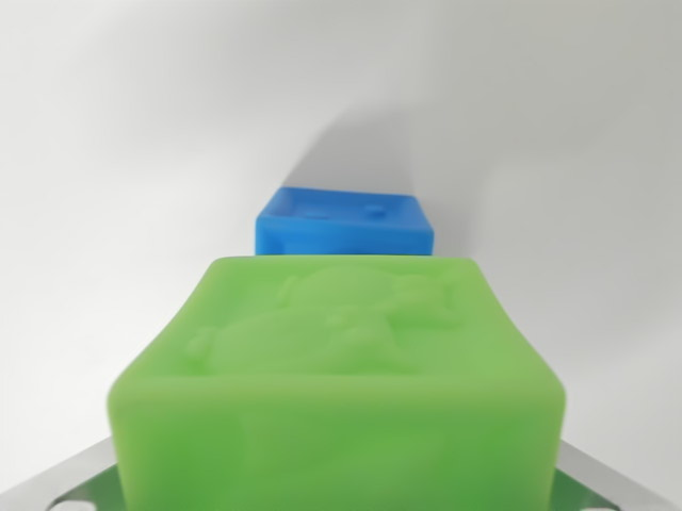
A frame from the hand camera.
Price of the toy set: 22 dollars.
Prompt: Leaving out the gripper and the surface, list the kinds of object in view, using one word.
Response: Blocks

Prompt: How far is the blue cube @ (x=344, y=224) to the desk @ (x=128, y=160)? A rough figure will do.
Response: ~10 cm.

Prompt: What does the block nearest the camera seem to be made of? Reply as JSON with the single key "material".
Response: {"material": "plastic or rubber"}

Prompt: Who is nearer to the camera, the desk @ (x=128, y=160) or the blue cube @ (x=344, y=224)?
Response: The blue cube.

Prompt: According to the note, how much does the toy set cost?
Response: The toy set costs 22 dollars.

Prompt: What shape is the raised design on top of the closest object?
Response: Rounded, animal-like figures

